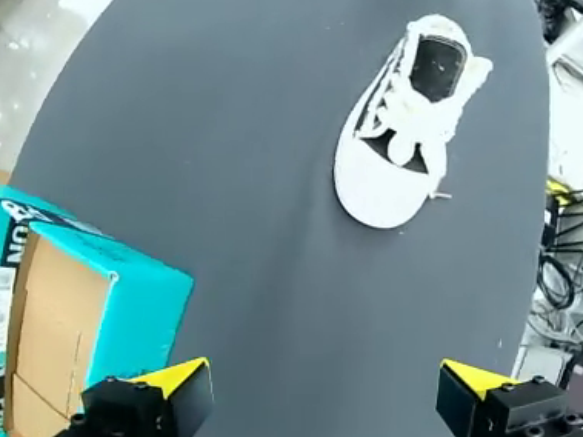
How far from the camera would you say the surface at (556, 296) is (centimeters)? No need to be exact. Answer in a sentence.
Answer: The camera sees the surface at (556, 296) at a depth of 87 centimeters.
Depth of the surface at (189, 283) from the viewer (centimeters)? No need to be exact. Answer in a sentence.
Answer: From where the picture was taken, the surface at (189, 283) is about 30 centimeters away.
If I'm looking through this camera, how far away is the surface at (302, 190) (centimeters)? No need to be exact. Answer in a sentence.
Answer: From the viewpoint of this photo, the surface at (302, 190) is 32 centimeters away.
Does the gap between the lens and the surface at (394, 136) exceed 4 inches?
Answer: yes
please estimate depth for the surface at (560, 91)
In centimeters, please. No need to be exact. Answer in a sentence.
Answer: In camera coordinates, the surface at (560, 91) has a depth of 119 centimeters.
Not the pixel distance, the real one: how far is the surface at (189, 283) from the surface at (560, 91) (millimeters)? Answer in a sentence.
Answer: The direct distance between the surface at (189, 283) and the surface at (560, 91) works out to 1899 millimeters.
